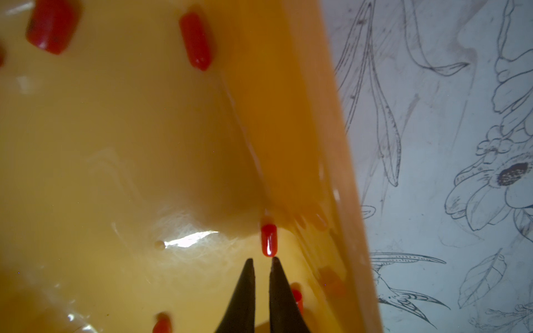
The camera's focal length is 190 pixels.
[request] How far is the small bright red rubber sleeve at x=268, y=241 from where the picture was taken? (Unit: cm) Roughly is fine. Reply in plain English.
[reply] 11 centimetres.
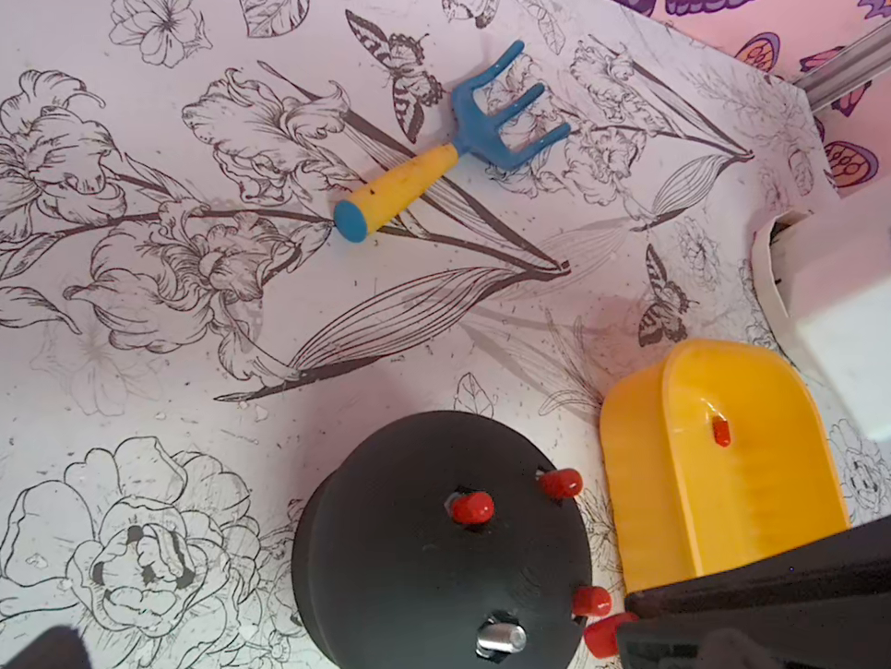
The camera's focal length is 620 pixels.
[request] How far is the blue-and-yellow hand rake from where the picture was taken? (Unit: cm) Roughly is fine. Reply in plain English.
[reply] 41 centimetres.
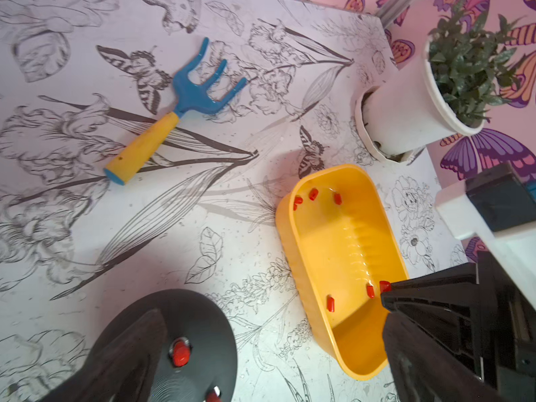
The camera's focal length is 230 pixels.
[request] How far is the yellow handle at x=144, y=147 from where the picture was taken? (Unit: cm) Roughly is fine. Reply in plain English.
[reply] 26 centimetres.
